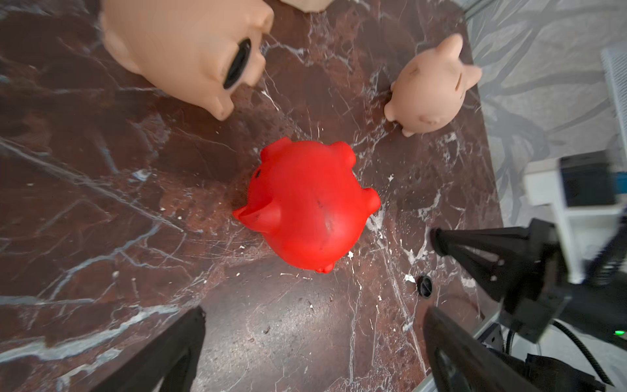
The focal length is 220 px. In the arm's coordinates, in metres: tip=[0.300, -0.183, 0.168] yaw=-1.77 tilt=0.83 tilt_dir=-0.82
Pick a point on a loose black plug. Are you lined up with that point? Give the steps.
Loose black plug: pixel (425, 286)
Going straight down, the gripper lands at: (231, 271)
Gap right in the image ≈ 0.316 m
Gap up in the image ≈ -0.046 m
Image right, in the arm's axes = (cos(yaw), sin(yaw)) = (cos(-1.77), sin(-1.77)) = (-0.198, -0.980)
Image up, in the arm's axes = (-sin(yaw), cos(yaw)) = (0.980, -0.198)
Move = gap right × image right + gap up × image up = 0.316 × (-0.198, -0.980) + (-0.046) × (0.980, -0.198) = (-0.108, -0.301) m
Target = tip + move = (0.300, -0.183) + (-0.108, -0.301) = (0.192, -0.484) m
Distance to move = √((-0.108)² + (-0.301)²) = 0.320 m
Lined up (within 0.02 m)? 0.320 ≥ 0.02, so no
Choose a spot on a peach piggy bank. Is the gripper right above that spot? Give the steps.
Peach piggy bank: pixel (183, 47)
Going straight down, the gripper lands at: (231, 271)
Gap right in the image ≈ -0.059 m
Gap up in the image ≈ 0.149 m
Image right, in the arm's axes = (cos(yaw), sin(yaw)) = (cos(-1.77), sin(-1.77)) = (-0.198, -0.980)
Image up, in the arm's axes = (-sin(yaw), cos(yaw)) = (0.980, -0.198)
Move = gap right × image right + gap up × image up = -0.059 × (-0.198, -0.980) + 0.149 × (0.980, -0.198) = (0.158, 0.028) m
Target = tip + move = (0.300, -0.183) + (0.158, 0.028) = (0.458, -0.155) m
Distance to move = √(0.158² + 0.028²) = 0.160 m
Lined up (within 0.02 m)? 0.160 ≥ 0.02, so no
